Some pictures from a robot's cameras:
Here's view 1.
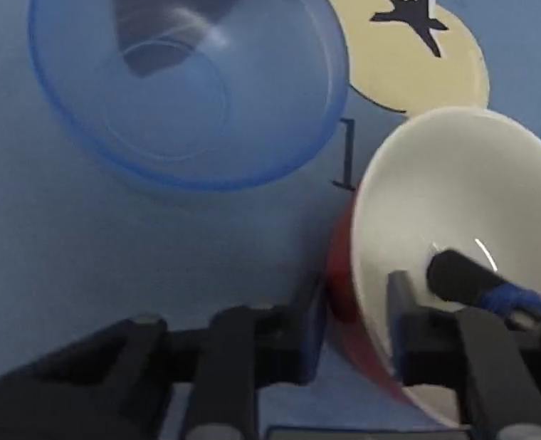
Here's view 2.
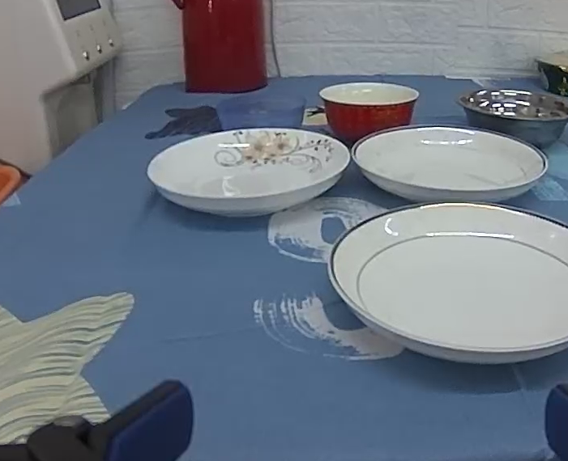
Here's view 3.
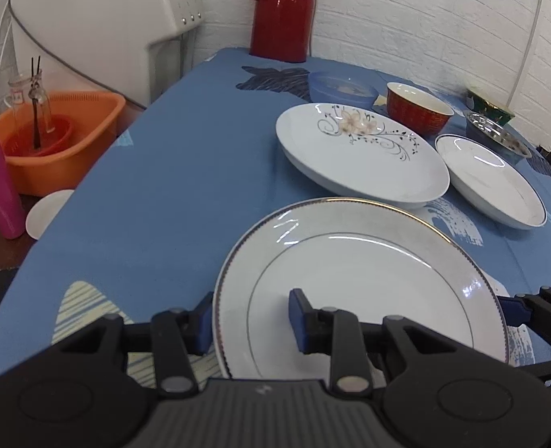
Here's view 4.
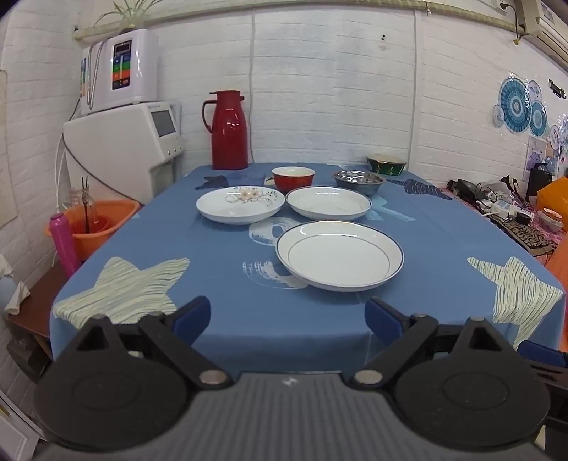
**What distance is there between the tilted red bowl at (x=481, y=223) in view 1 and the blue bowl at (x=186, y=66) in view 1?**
0.128 m

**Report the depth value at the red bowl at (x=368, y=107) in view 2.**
0.613 m

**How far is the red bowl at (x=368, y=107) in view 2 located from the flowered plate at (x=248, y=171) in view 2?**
0.142 m

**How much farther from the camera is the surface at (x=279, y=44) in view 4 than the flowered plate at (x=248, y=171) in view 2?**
0.245 m

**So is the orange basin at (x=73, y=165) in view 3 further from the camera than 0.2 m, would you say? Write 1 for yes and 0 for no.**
1

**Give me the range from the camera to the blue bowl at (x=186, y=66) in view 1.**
0.195 m

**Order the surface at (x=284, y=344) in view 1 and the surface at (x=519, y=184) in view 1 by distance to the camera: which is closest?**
the surface at (x=284, y=344) in view 1

